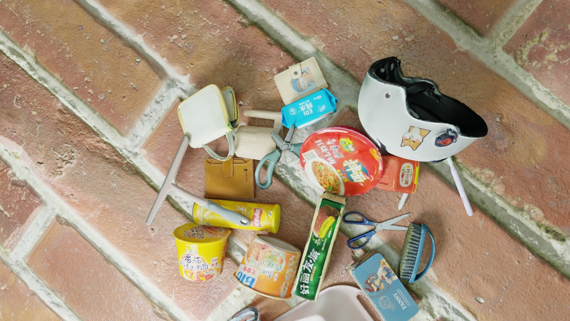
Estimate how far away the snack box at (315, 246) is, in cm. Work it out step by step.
Edge pixels: (334, 194), (304, 298)
Real size across the view ≈ 25.7 cm
Size in pixels = √((334 − 304)² + (298 − 194)²) = 108 px
Focal length ≈ 410 px
Distance = focal length × real size ÷ size in pixels = 410 × 25.7 ÷ 108 = 97.6 cm
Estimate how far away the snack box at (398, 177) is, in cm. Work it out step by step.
Edge pixels: (383, 171), (418, 178)
Real size across the view ≈ 8.1 cm
Size in pixels = √((418 − 383)² + (178 − 171)²) = 36 px
Distance = focal length × real size ÷ size in pixels = 410 × 8.1 ÷ 36 = 92.2 cm
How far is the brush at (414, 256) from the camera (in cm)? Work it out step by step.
Edge pixels: (424, 224), (410, 282)
Real size across the view ≈ 14.1 cm
Size in pixels = √((424 − 410)² + (282 − 224)²) = 60 px
Distance = focal length × real size ÷ size in pixels = 410 × 14.1 ÷ 60 = 96.3 cm
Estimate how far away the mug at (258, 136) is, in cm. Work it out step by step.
Edge pixels: (258, 110), (258, 160)
Real size across the view ≈ 12.2 cm
Size in pixels = 160 − 110 = 50 px
Distance = focal length × real size ÷ size in pixels = 410 × 12.2 ÷ 50 = 100.0 cm
